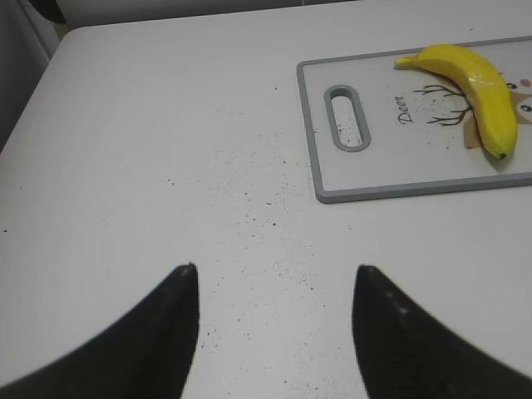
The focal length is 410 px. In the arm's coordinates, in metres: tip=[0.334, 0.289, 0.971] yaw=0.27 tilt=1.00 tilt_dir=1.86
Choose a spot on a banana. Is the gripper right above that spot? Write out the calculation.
Banana: pixel (483, 85)
Going straight down, the gripper lands: below the image
Offset right in the image ~ 0.215 m
Offset up in the image ~ 0.300 m
Image right, in the arm's axes = (cos(yaw), sin(yaw)) = (cos(0.27), sin(0.27)) = (0.964, 0.267)
Image up, in the arm's axes = (-sin(yaw), cos(yaw)) = (-0.267, 0.964)
Move = offset right * image right + offset up * image up = 0.215 * (0.964, 0.267) + 0.300 * (-0.267, 0.964) = (0.127, 0.347) m
Target = tip + move = (0.334, 0.289) + (0.127, 0.347) = (0.461, 0.636) m
Distance to move = sqrt(0.127**2 + 0.347**2) = 0.370 m
Lined up (within 0.02 m)? 0.370 >= 0.02, so no
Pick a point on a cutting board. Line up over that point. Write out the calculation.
Cutting board: pixel (403, 139)
Going straight down, the gripper lands: below the image
Offset right in the image ~ 0.133 m
Offset up in the image ~ 0.258 m
Image right, in the arm's axes = (cos(yaw), sin(yaw)) = (cos(0.27), sin(0.27)) = (0.964, 0.267)
Image up, in the arm's axes = (-sin(yaw), cos(yaw)) = (-0.267, 0.964)
Move = offset right * image right + offset up * image up = 0.133 * (0.964, 0.267) + 0.258 * (-0.267, 0.964) = (0.059, 0.284) m
Target = tip + move = (0.334, 0.289) + (0.059, 0.284) = (0.393, 0.573) m
Distance to move = sqrt(0.059**2 + 0.284**2) = 0.290 m
Lined up before the move (within 0.02 m)? 0.290 >= 0.02, so no
